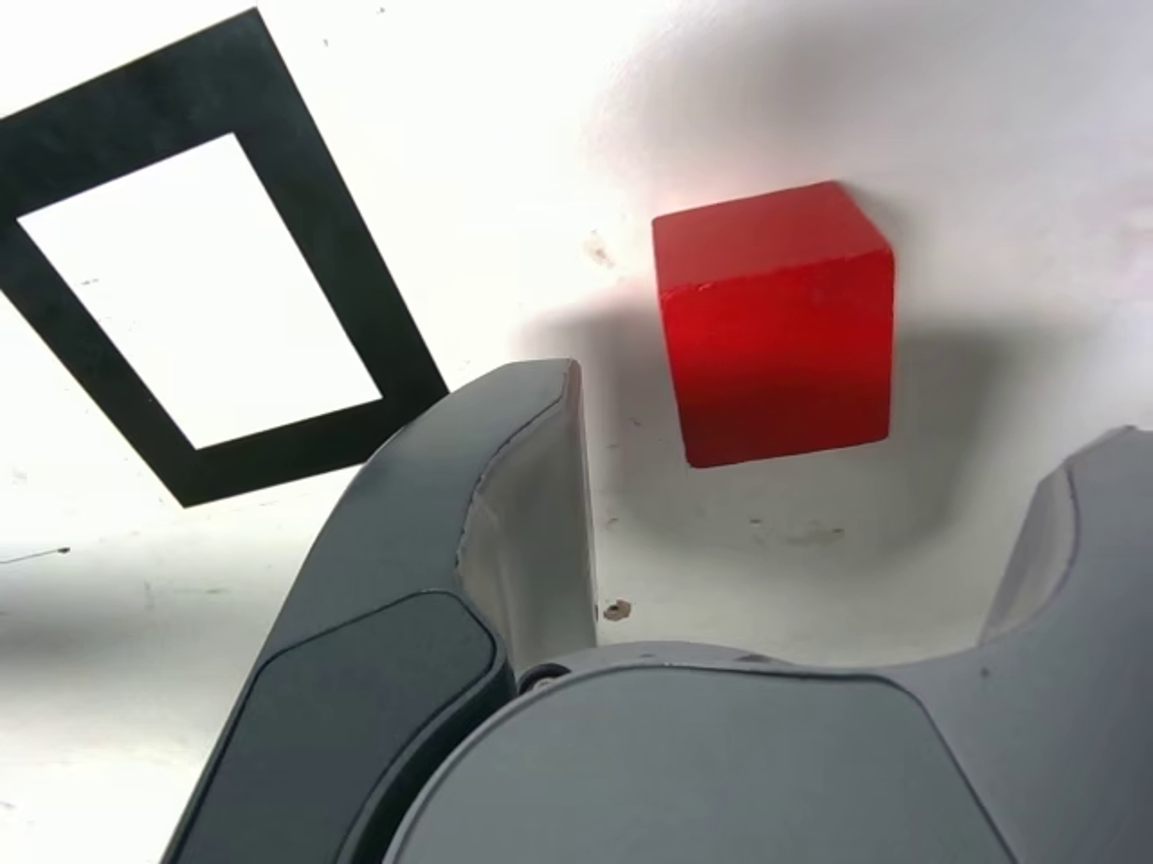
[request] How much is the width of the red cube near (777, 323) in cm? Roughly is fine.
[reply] 4 centimetres
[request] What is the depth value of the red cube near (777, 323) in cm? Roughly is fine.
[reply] 12 centimetres
